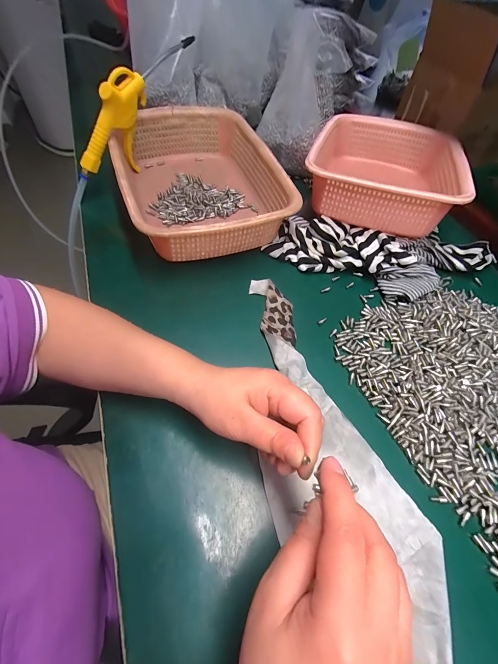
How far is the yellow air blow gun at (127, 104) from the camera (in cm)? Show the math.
Edge pixels: (191, 35), (133, 171)
Real span ≈ 21.3 cm
Span in the image = √((191 − 133)² + (171 − 35)²) = 148 px
Focal length ≈ 300 px
Depth = focal length × real span / span in the image = 300 × 21.3 / 148 = 43.2 cm
